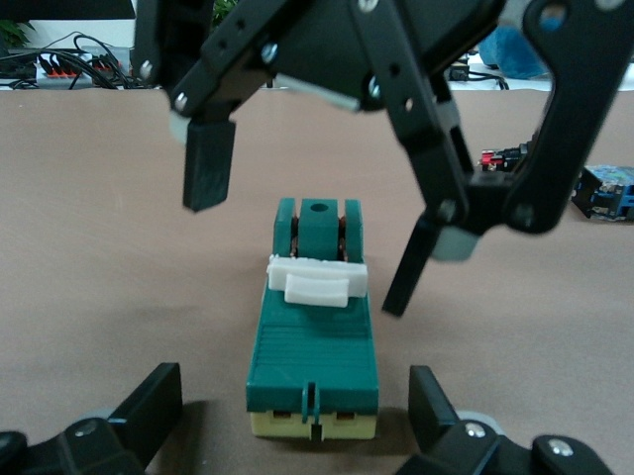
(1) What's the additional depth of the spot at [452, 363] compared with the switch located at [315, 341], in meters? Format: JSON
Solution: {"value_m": 0.030}
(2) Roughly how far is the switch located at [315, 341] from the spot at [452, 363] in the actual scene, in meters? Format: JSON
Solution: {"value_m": 0.070}
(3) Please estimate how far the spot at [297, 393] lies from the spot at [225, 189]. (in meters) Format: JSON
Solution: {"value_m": 0.097}
